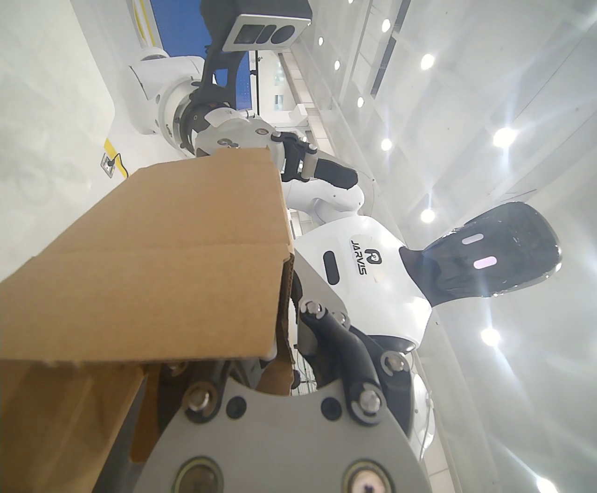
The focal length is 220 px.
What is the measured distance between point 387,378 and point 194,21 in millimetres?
3178

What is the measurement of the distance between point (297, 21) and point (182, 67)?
0.154m

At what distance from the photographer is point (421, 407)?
0.345 meters

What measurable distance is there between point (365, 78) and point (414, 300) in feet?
21.532

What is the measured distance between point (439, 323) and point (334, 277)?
4.815 meters

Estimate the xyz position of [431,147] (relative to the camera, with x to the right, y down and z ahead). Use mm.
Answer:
(2850, -2022, 4220)

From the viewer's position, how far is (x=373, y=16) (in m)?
4.575

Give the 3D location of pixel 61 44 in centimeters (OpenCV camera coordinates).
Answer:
(-39.1, -36.1, 33.2)

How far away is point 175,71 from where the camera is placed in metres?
0.221

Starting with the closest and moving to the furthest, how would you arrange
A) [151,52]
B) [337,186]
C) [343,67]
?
[337,186] → [151,52] → [343,67]

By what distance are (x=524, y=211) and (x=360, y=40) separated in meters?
6.854

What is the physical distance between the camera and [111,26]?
151.8 cm

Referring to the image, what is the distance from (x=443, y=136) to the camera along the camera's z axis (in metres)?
3.984

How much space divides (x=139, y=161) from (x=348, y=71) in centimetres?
594.3

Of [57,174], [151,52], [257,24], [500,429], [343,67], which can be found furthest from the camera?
[343,67]

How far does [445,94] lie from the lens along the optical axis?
381.9 centimetres

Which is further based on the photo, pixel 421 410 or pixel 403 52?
pixel 403 52

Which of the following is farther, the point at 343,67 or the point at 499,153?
the point at 343,67

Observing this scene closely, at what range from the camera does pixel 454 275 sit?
44.3 centimetres

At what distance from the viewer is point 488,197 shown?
345.2 cm

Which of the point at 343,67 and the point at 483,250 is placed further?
the point at 343,67

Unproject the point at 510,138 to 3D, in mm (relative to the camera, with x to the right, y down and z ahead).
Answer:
(3406, -1693, 3095)

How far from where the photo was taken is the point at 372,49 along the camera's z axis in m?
4.805
